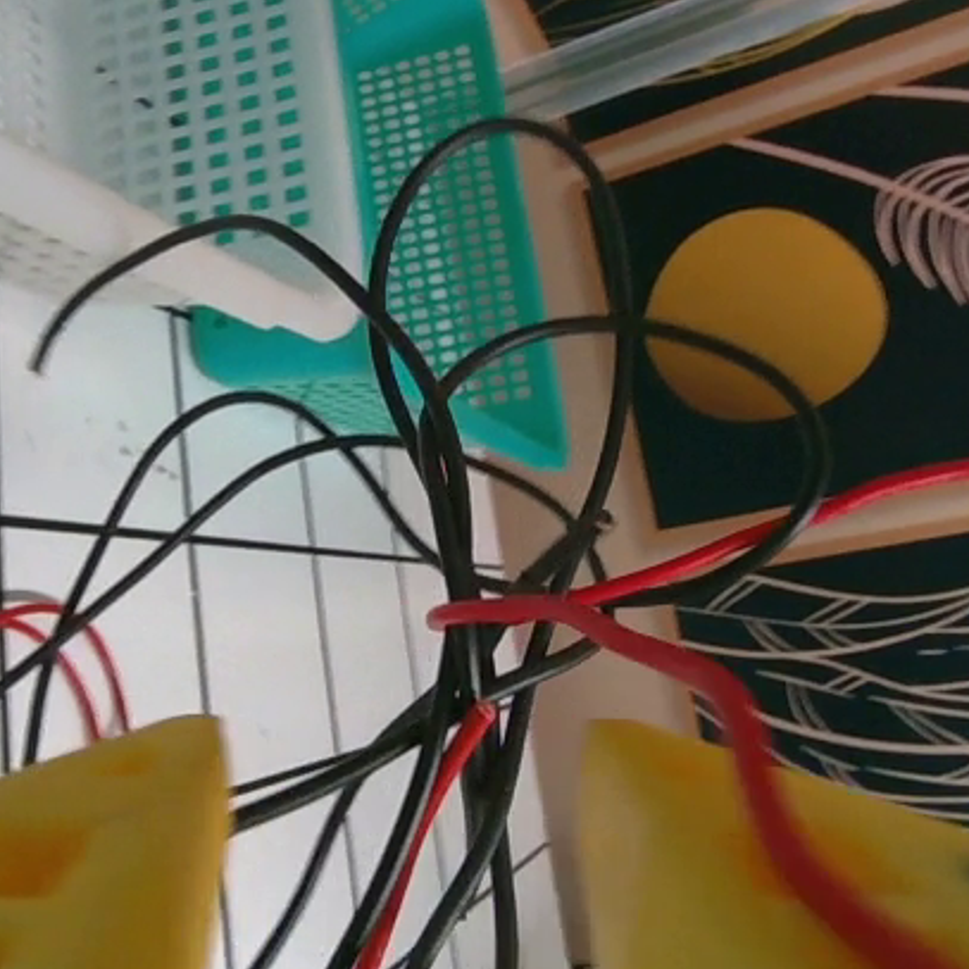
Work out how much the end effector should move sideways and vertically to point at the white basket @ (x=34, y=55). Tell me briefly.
13.7 centimetres left and 3.8 centimetres up, then it's aligned.
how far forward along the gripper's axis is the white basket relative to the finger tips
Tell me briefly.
Approximately 31.0 centimetres.
